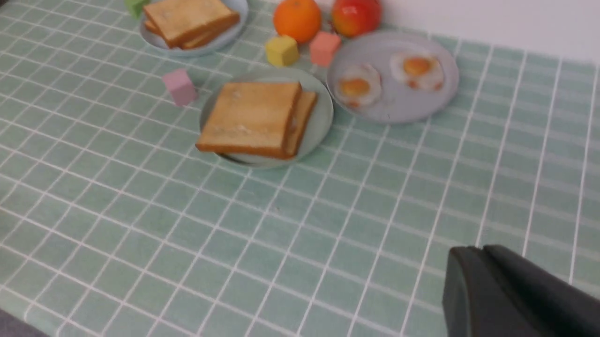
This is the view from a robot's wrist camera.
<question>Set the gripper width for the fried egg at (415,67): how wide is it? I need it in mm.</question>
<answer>About 75 mm</answer>
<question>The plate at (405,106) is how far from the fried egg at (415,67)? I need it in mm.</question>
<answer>About 73 mm</answer>
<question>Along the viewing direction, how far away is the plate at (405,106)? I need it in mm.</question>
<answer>About 589 mm</answer>
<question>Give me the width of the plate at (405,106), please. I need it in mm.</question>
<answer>About 184 mm</answer>
